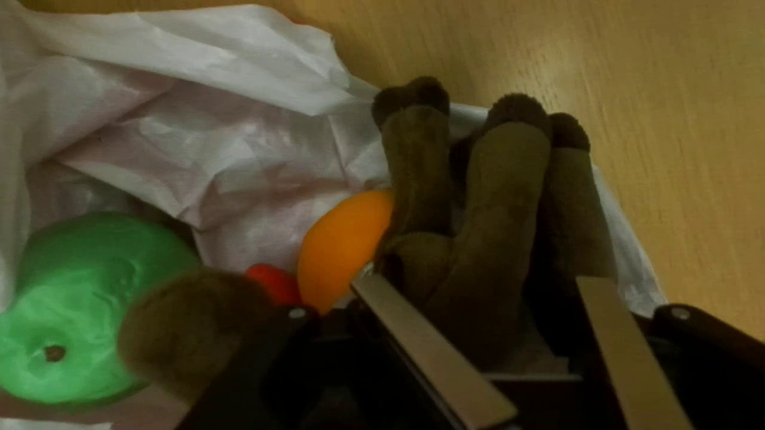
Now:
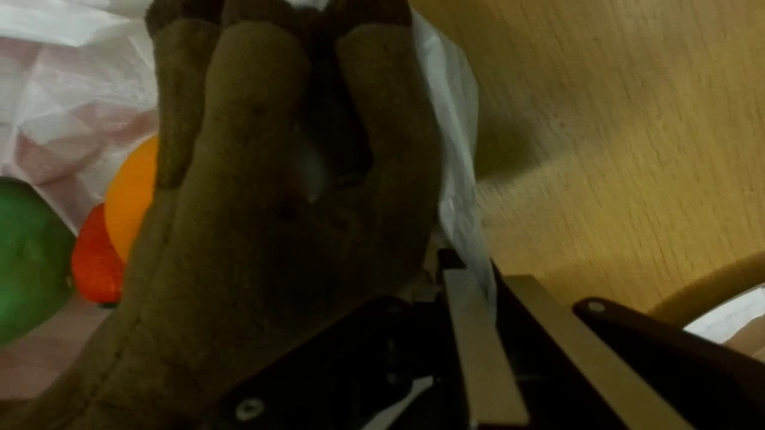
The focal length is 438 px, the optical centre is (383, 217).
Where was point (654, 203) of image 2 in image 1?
[697, 299]
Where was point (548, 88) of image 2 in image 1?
[635, 203]
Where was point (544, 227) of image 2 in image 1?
hidden
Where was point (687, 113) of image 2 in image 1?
[723, 233]
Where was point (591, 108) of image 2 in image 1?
[662, 222]
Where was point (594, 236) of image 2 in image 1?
hidden
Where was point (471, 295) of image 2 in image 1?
on the gripper
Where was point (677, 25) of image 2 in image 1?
[721, 171]
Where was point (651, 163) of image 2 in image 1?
[698, 268]
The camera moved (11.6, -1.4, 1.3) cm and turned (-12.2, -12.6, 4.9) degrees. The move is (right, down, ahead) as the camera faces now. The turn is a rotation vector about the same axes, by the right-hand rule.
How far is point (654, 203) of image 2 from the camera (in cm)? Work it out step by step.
Match in image 1: (697, 299)
Lens distortion: small
With the camera's turn undone = (697, 299) rotated by (12.2, 12.6, -4.9) degrees = (871, 175)
Parallax in x = 871 − 654 = 217 px
Pixels from centre = 871 − 383 = 488 px
Depth = (focal length × move right − pixels from centre × move ahead) ÷ parallax = (438 × 11.6 − 488 × 1.3) ÷ 217 = (5080.8 − 634.4) ÷ 217 = 4446.4 ÷ 217 = 20.5 cm
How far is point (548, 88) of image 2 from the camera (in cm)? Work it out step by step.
Match in image 1: (635, 203)
Lens distortion: small
With the camera's turn undone = (635, 203) rotated by (12.2, 12.6, -4.9) degrees = (792, 64)
Parallax in x = 792 − 548 = 244 px
Pixels from centre = 792 − 383 = 409 px
Depth = (focal length × move right − pixels from centre × move ahead) ÷ parallax = (438 × 11.6 − 409 × 1.3) ÷ 244 = (5080.8 − 531.7) ÷ 244 = 4549.1 ÷ 244 = 18.6 cm
